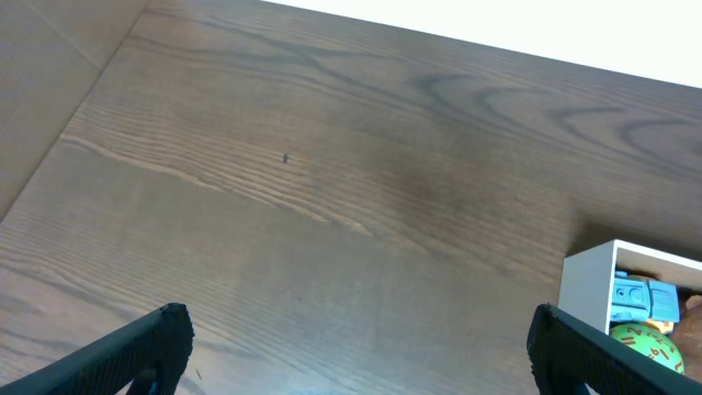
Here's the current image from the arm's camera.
> vertical offset of the green ball from the tool axis in the gripper's own frame in cm?
Move 19.8 cm down.
> What's the remaining forward stroke to the green ball in cm?
17.9 cm.
> Say whether the arm needs to shift left or right to align with the green ball.
The green ball? right.
